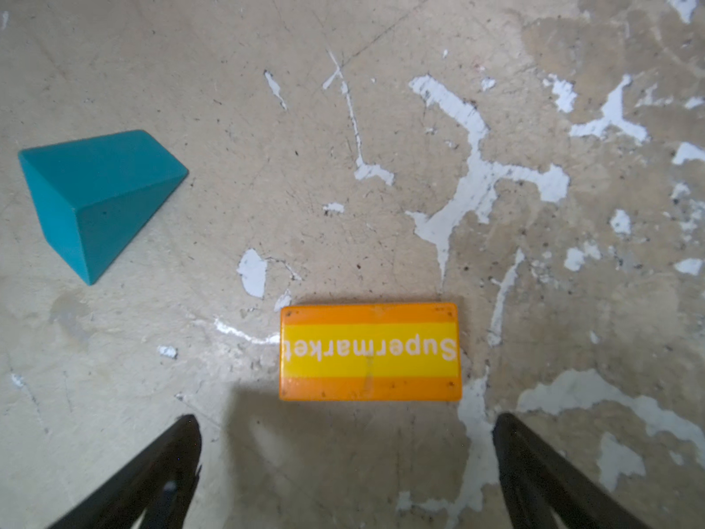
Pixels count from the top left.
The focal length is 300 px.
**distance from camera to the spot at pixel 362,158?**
Seen from the camera, the spot at pixel 362,158 lies at a depth of 0.119 m.

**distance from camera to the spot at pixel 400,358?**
Seen from the camera, the spot at pixel 400,358 lies at a depth of 0.096 m.

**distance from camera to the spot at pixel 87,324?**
Seen from the camera, the spot at pixel 87,324 lies at a depth of 0.116 m.

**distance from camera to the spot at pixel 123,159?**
Seen from the camera, the spot at pixel 123,159 lies at a depth of 0.110 m.

